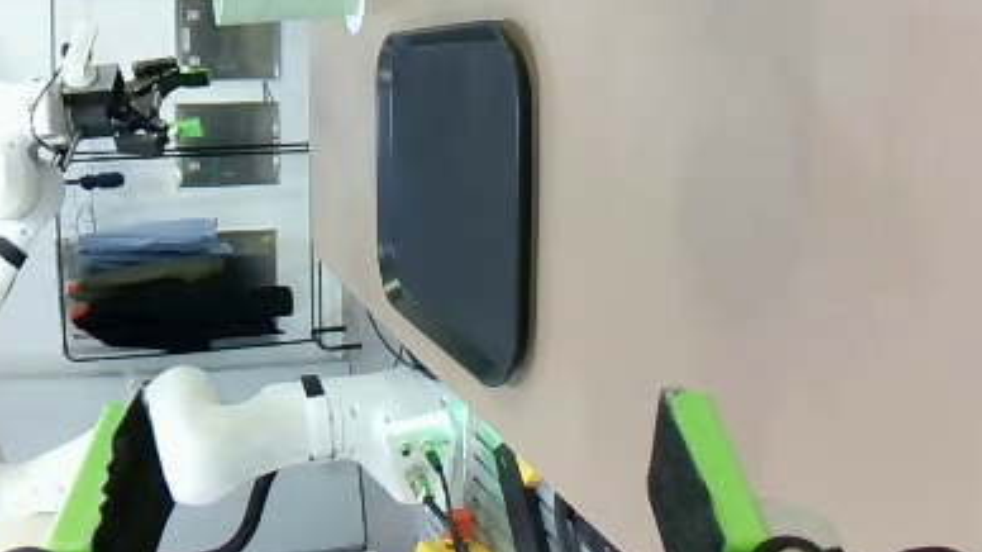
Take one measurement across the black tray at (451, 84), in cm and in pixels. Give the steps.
True span ≈ 26.2 cm
Edges: (454, 26), (454, 358)
Span in the image = 358 - 26 = 332 px
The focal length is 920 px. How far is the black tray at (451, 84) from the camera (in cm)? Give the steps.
Distance = focal length × true span / span in the image = 920 × 26.2 / 332 = 72.6 cm
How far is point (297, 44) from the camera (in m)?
4.55
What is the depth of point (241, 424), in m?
1.09
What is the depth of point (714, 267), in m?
0.41
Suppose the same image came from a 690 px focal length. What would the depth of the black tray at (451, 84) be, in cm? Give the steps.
Distance = focal length × true span / span in the image = 690 × 26.2 / 332 = 54.5 cm
